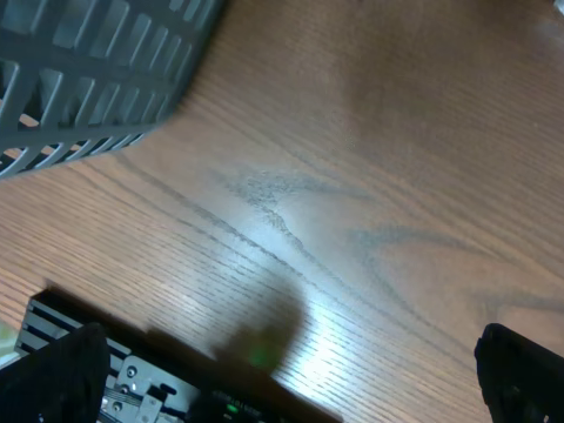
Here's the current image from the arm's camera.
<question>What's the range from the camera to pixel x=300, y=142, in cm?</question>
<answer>30.0 centimetres</answer>
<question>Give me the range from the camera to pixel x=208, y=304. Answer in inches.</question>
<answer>13.3 inches</answer>
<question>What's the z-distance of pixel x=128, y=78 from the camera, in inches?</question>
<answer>8.3 inches</answer>
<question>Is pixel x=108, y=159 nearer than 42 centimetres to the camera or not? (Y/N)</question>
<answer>Y</answer>
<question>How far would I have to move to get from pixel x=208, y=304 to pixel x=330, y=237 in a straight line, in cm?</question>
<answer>12.4 centimetres</answer>
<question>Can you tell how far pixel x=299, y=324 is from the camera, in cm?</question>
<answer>32.8 centimetres</answer>
